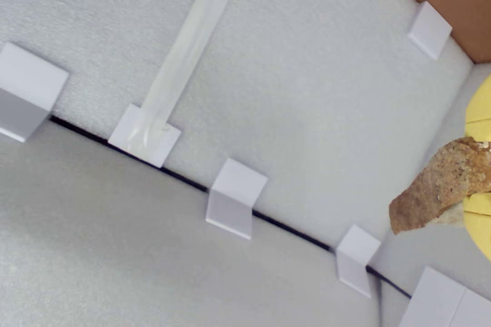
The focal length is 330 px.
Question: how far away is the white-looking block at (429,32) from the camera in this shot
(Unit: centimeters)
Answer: The white-looking block at (429,32) sits about 55 centimeters away.

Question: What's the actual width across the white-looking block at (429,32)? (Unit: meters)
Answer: 0.07 meters wide.

